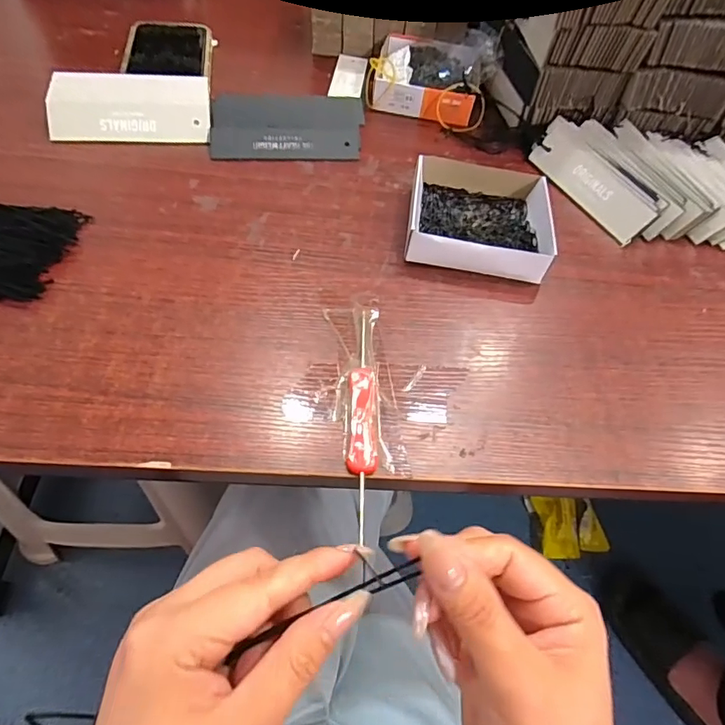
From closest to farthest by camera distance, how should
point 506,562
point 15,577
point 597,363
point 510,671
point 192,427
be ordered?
point 510,671
point 506,562
point 192,427
point 597,363
point 15,577

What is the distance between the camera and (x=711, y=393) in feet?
1.028

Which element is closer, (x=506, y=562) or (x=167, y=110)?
(x=506, y=562)

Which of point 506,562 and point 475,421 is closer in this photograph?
point 506,562

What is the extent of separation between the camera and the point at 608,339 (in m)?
0.334

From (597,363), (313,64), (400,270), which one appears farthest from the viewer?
(313,64)

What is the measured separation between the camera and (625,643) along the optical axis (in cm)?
90.7

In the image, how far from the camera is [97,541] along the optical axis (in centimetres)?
84.1

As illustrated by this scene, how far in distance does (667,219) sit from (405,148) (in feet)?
0.747

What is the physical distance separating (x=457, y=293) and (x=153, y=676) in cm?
27.8

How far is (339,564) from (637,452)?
0.198 m

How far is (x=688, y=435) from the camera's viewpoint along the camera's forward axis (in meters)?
0.294

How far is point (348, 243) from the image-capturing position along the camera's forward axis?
364mm

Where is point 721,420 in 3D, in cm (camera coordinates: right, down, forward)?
(22.4, 3.6, 30.3)

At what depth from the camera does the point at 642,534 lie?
94.4 cm

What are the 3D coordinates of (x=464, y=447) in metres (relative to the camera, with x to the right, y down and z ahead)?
(0.058, 0.048, 0.275)

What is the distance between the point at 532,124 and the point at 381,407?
0.345 metres

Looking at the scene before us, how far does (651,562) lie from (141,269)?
101.4cm

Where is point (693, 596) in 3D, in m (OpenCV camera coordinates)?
(0.586, 0.414, 0.860)

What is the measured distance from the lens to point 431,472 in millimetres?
263

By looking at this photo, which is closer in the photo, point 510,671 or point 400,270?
point 510,671

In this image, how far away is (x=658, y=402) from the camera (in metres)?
0.306

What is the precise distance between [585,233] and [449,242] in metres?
0.135
